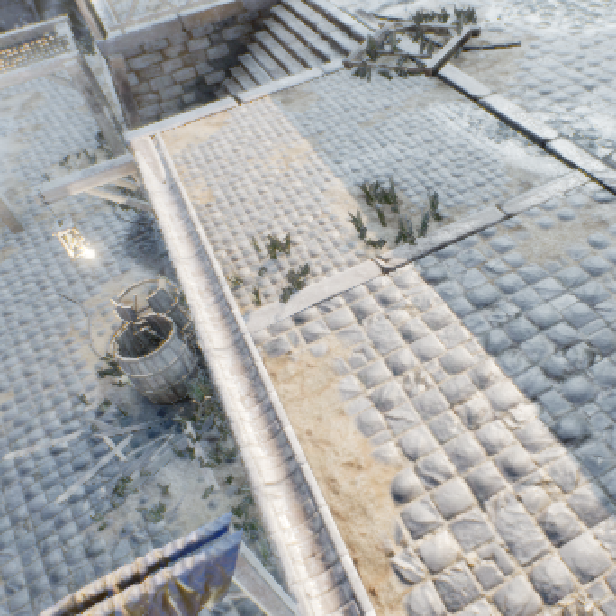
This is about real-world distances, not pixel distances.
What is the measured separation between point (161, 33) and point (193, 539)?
433 inches

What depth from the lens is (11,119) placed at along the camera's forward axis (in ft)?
63.8

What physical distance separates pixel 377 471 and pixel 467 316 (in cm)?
161

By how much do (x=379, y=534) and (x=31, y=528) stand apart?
6.58 m

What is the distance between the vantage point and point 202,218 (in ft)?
22.9

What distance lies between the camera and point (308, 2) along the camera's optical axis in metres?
11.7

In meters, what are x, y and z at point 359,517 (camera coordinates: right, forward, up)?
(0.37, 3.87, -1.42)

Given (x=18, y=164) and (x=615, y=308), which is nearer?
(x=615, y=308)

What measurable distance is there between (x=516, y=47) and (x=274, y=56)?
543cm

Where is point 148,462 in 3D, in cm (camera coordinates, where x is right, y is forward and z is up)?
(-221, 886, -224)

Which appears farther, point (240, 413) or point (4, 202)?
point (4, 202)

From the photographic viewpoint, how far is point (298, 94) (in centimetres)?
876

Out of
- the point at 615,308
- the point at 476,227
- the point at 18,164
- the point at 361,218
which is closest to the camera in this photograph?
the point at 615,308

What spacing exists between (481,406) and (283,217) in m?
3.38

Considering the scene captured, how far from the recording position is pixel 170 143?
8.54m

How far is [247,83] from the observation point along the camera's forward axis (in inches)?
494

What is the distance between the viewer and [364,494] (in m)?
3.98

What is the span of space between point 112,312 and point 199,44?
5.96 metres

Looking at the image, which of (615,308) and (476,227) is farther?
(476,227)

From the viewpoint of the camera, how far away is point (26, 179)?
53.6 ft

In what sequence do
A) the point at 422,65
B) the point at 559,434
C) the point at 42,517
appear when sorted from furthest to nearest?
the point at 42,517
the point at 422,65
the point at 559,434

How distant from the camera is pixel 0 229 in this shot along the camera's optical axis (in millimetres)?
14748

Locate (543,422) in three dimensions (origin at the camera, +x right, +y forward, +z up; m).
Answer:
(1.72, 3.95, -0.84)
